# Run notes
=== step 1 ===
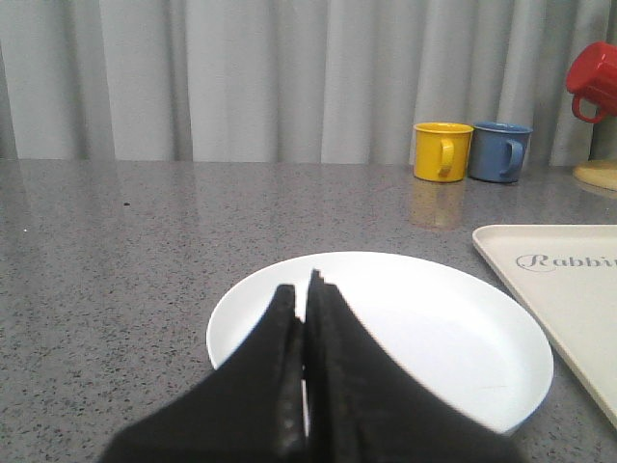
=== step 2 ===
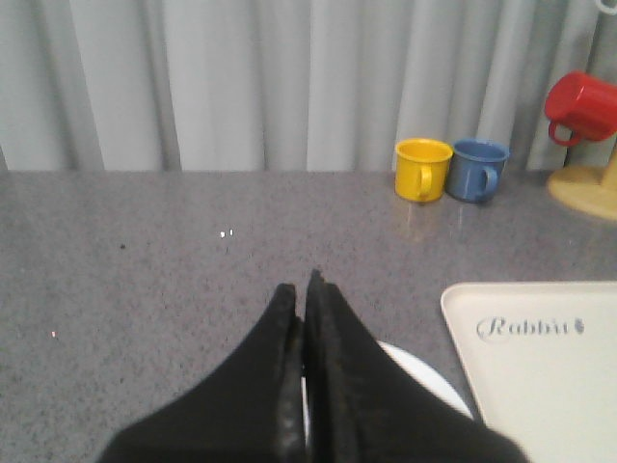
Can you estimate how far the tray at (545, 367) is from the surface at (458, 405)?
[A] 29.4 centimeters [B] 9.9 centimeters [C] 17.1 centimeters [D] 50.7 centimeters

[B] 9.9 centimeters

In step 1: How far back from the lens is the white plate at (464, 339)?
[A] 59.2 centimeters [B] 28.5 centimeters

[B] 28.5 centimeters

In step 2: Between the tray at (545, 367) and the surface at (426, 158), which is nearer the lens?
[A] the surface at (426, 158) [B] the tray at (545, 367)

[B] the tray at (545, 367)

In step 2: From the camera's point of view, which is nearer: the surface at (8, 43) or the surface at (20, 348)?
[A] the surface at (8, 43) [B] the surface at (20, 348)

[B] the surface at (20, 348)

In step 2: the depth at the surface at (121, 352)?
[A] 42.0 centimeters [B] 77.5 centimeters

[A] 42.0 centimeters

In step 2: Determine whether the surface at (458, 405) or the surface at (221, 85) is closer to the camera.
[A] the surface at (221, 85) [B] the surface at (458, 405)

[B] the surface at (458, 405)

